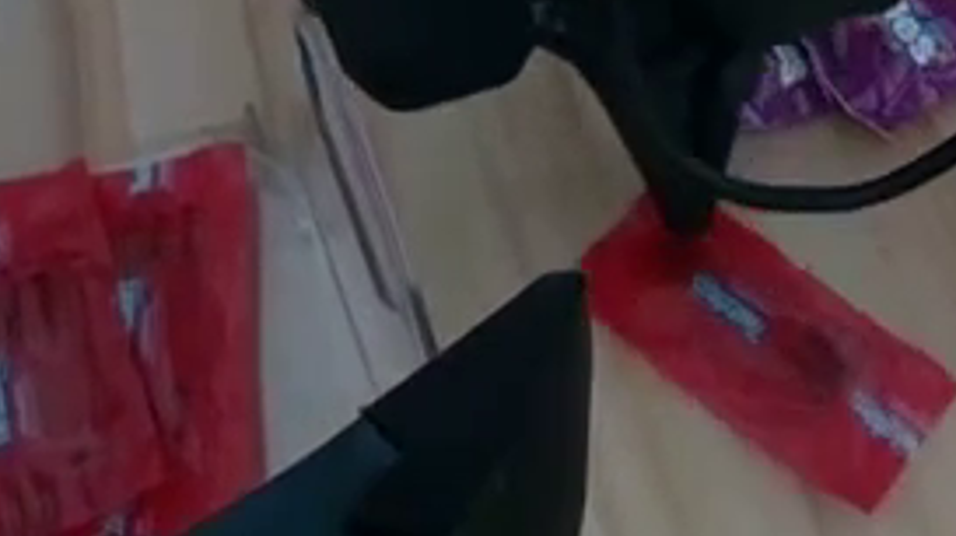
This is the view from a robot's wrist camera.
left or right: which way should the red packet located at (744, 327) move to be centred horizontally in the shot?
Left
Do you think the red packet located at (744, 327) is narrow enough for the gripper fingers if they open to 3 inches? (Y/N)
Y
